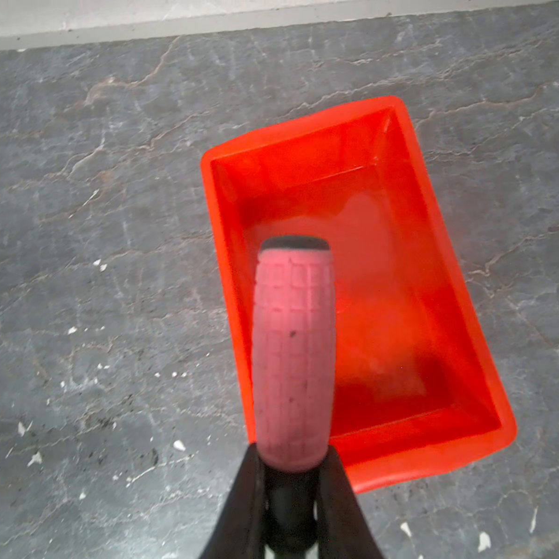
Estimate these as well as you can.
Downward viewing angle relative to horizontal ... 75 degrees
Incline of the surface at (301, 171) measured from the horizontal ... 88 degrees
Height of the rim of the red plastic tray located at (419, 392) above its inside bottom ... 2.3 inches
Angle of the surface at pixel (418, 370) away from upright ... 89 degrees
